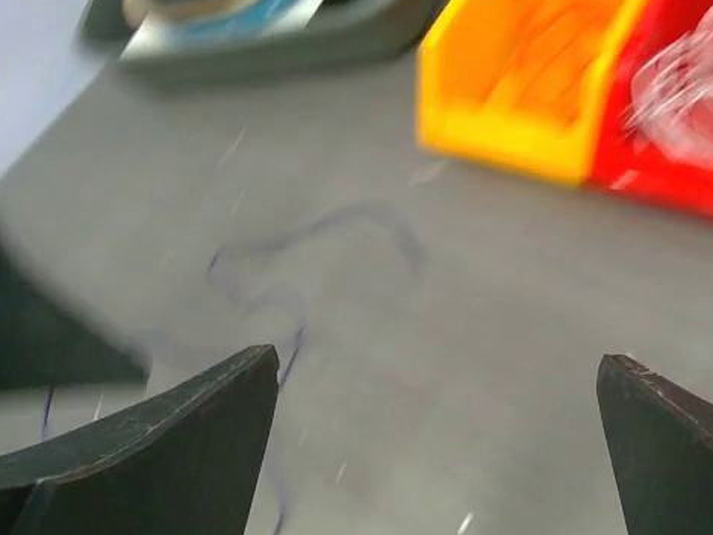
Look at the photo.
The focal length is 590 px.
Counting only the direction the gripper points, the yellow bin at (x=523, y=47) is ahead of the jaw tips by 35 centimeters.
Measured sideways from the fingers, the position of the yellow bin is 6 centimeters to the right.
